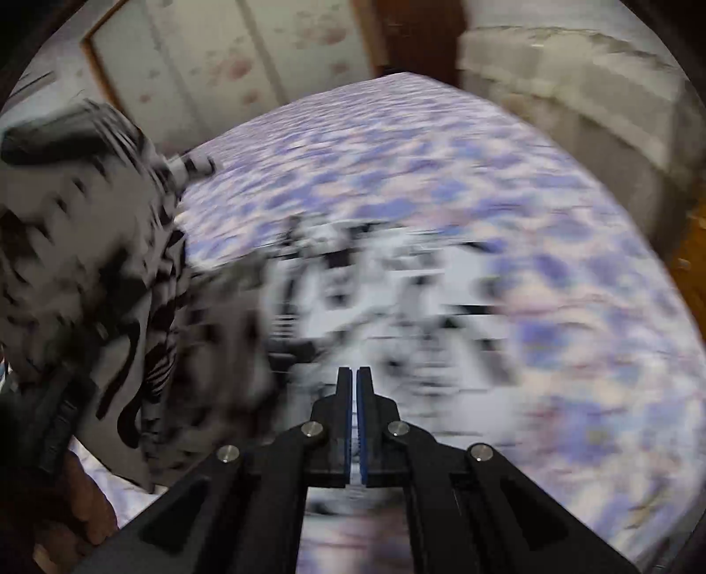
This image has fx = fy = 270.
Query: the depth at the purple floral sheet located at (441, 177)?
A. 34 centimeters B. 48 centimeters
Result: A. 34 centimeters
Query: How much more remote from the camera is the spot at pixel (417, 156) than the spot at pixel (371, 413)?
A. 44 centimeters B. 64 centimeters C. 30 centimeters D. 94 centimeters
Result: C. 30 centimeters
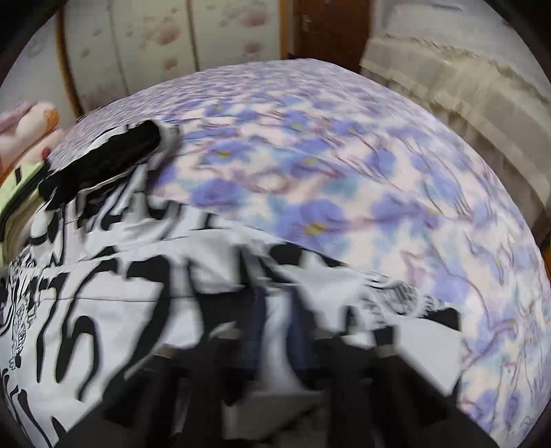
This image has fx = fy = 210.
Query: the depth at the spot at pixel (417, 111)?
A. 8 centimeters B. 15 centimeters C. 31 centimeters
Result: C. 31 centimeters
Query: How much more remote from the camera is the purple floral sheet located at (344, 172) than the jacket located at (121, 293)?
A. 7 centimeters B. 4 centimeters
Result: A. 7 centimeters
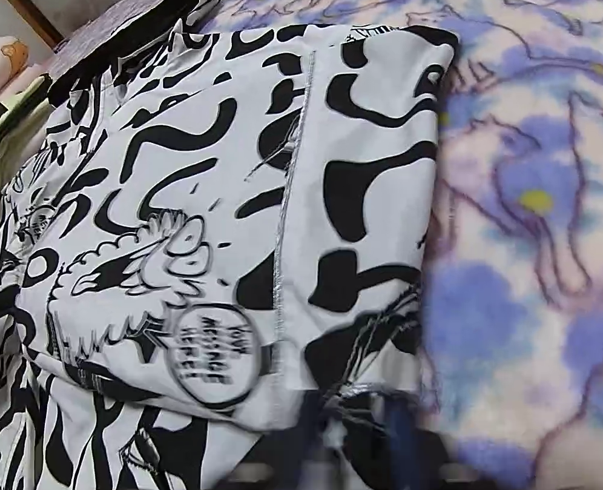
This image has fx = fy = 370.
Query: the depth at the spot at pixel (453, 472)?
A. 7 centimeters B. 4 centimeters C. 11 centimeters
Result: A. 7 centimeters
Query: How much more remote from the camera is the spot at pixel (319, 72) than the spot at pixel (318, 271)?
A. 27 centimeters B. 10 centimeters C. 6 centimeters D. 17 centimeters
Result: C. 6 centimeters
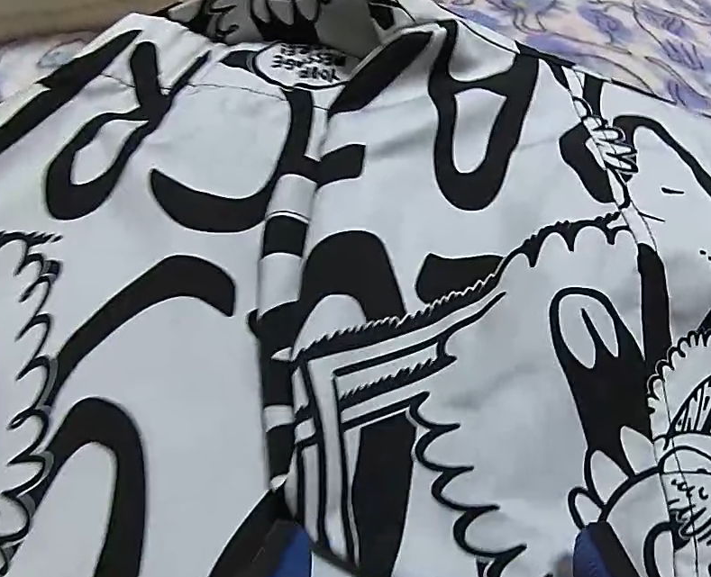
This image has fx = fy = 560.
Query: the depth at the black-and-white printed garment located at (349, 289)?
A. 16 centimeters B. 10 centimeters
Result: A. 16 centimeters
Query: How much more remote from the camera is the purple flowered bedspread located at (664, 10) than the spot at pixel (537, 446)?
A. 63 centimeters B. 31 centimeters C. 15 centimeters
Result: B. 31 centimeters
